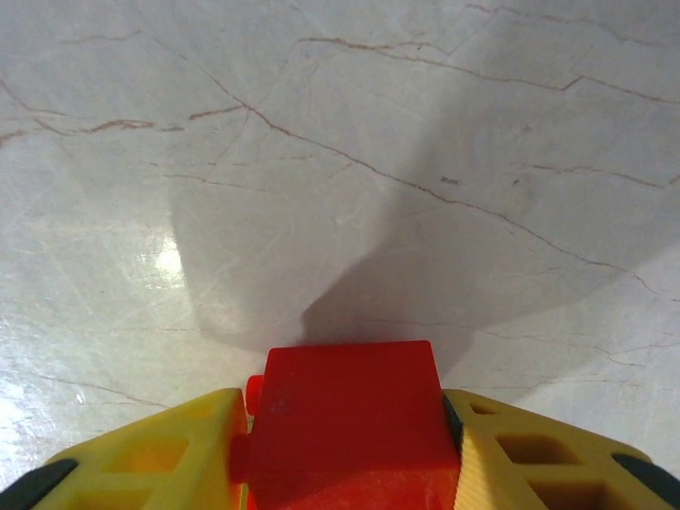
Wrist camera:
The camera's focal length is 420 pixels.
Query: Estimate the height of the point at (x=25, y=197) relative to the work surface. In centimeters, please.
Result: Roughly 0.0 cm.
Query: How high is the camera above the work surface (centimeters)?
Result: Roughly 7.9 cm.
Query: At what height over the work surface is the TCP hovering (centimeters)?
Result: Roughly 1.8 cm.
